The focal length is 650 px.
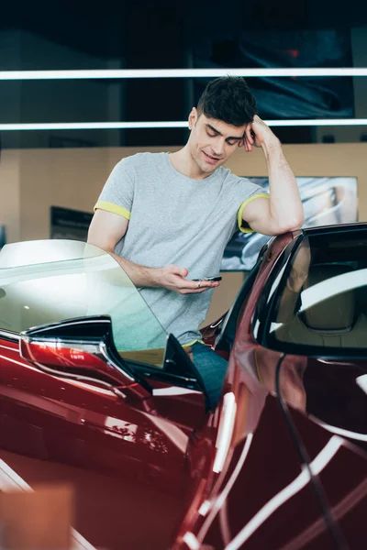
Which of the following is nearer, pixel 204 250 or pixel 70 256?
pixel 70 256

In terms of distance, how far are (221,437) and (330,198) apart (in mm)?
6771

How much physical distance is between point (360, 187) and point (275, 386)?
6.88m

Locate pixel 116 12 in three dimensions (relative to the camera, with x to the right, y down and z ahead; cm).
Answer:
(-53, -210, 518)

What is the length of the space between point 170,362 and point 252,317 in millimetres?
256

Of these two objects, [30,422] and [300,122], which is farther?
[300,122]

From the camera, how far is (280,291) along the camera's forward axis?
4.60 ft

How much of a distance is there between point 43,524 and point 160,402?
268 mm

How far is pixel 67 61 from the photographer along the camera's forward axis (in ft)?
18.1

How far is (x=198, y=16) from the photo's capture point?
205 inches

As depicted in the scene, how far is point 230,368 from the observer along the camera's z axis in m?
1.14

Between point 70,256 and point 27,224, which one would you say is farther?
point 27,224

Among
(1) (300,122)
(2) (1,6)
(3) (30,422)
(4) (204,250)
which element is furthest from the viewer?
(1) (300,122)

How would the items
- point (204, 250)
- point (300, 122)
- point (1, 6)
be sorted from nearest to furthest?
point (204, 250), point (1, 6), point (300, 122)

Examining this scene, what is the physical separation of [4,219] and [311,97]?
3604 millimetres

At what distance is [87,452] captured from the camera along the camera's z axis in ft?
3.58

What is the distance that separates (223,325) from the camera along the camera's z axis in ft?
5.48

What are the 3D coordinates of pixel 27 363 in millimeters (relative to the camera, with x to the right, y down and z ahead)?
(-292, 166, 1216)

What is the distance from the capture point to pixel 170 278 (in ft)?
5.09

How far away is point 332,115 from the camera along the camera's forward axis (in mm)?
6191

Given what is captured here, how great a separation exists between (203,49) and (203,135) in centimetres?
383

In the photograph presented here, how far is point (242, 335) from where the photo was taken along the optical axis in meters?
1.27

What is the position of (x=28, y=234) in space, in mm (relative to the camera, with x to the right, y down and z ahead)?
(-1751, -462, 7344)
